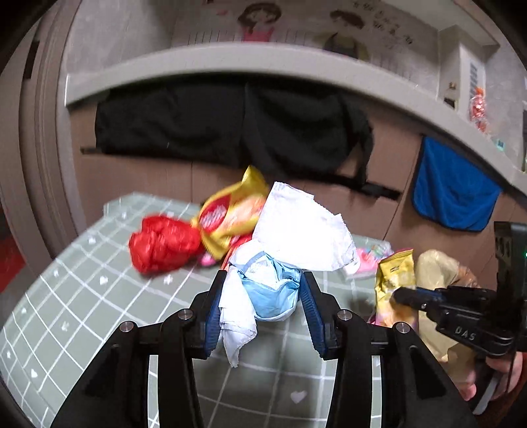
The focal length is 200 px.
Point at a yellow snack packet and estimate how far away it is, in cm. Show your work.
Pixel: (229, 214)
Edges: (201, 239), (267, 184)
Apparent size = sqrt((267 - 201)^2 + (239 - 184)^2) = 86 px
Physical size: about 10.6 cm
Depth = focal length * physical size / apparent size = 200 * 10.6 / 86 = 24.7 cm
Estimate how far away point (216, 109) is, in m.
0.312
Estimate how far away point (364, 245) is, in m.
0.370
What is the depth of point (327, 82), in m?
0.262
